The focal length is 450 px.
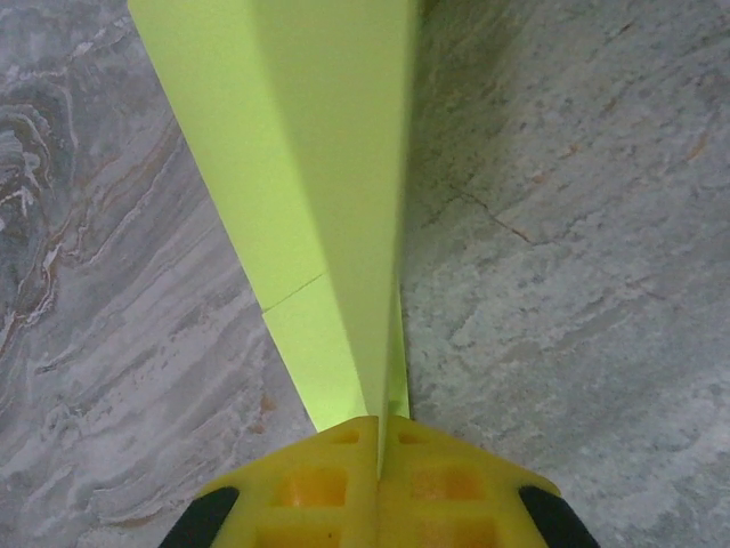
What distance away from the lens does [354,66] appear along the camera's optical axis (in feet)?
0.337

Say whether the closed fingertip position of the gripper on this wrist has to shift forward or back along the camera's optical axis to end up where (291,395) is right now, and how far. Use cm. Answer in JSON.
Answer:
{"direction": "forward", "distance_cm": 2.0}

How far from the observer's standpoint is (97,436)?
14.0 centimetres

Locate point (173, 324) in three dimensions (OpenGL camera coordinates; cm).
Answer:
(-5.6, -1.4, -12.6)

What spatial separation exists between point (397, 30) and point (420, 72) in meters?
0.011

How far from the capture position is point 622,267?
0.085 metres

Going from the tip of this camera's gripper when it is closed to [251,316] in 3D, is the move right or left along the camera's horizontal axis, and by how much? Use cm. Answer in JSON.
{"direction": "left", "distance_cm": 3.2}

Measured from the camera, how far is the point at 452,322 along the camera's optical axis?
3.85 inches

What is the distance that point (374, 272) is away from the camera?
0.104 meters

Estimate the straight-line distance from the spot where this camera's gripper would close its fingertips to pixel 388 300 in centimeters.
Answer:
3.1

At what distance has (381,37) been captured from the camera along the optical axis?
0.328 feet

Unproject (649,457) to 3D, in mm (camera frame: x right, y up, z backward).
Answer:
(53, -35, -85)

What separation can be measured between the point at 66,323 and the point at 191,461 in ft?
0.205

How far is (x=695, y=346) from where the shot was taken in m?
0.081

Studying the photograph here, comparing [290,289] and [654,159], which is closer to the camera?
[654,159]

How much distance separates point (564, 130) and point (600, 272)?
2.9cm

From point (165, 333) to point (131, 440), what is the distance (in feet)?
0.119

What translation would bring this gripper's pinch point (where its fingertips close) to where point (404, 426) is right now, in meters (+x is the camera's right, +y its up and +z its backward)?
(0.005, 0.007, 0.009)

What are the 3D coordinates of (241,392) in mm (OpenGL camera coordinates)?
(-34, -31, -119)

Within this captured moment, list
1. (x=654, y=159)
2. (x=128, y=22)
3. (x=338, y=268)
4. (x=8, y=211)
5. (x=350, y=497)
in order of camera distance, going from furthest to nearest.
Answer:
(x=8, y=211)
(x=128, y=22)
(x=338, y=268)
(x=654, y=159)
(x=350, y=497)

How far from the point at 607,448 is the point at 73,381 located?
0.153m

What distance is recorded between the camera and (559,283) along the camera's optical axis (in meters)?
0.089

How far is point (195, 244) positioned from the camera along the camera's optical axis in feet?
0.403

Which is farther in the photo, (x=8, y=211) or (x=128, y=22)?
(x=8, y=211)

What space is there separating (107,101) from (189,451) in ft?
0.349

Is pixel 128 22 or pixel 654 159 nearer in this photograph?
pixel 654 159

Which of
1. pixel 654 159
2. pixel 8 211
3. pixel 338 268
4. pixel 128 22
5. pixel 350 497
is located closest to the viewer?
pixel 350 497
